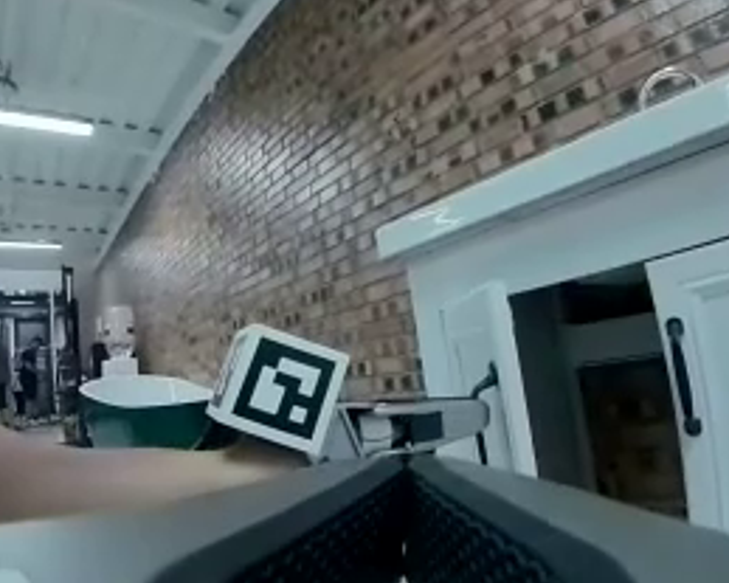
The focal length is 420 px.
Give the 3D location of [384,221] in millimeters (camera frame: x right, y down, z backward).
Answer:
(63, -231, -1378)

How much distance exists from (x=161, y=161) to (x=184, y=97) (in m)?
0.757

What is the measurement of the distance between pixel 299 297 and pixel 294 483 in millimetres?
1707

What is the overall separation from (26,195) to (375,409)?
5.312m

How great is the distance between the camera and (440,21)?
3.823ft

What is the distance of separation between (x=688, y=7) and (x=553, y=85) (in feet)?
1.190

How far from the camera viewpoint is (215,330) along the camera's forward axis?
253.5cm

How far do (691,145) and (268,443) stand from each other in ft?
1.480

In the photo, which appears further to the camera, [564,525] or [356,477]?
[356,477]

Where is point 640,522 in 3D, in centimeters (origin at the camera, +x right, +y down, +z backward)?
(5.4, 4.8, -7.1)

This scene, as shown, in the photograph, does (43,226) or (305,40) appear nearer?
(305,40)

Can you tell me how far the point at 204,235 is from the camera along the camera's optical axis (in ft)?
8.822

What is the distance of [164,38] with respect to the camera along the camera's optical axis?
8.334ft

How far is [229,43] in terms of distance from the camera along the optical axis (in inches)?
93.54

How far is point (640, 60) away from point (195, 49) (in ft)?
9.631

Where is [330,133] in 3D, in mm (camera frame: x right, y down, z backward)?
(-140, -621, -1611)

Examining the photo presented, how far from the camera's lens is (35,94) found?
2.816 metres

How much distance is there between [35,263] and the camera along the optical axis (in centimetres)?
409.3

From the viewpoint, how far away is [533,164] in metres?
0.450

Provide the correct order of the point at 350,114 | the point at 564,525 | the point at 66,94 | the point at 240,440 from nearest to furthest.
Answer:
the point at 564,525, the point at 240,440, the point at 350,114, the point at 66,94

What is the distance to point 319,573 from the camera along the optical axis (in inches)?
3.17

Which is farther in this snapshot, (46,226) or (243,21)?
(46,226)

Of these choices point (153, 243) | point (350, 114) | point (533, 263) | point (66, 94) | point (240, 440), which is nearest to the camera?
point (240, 440)
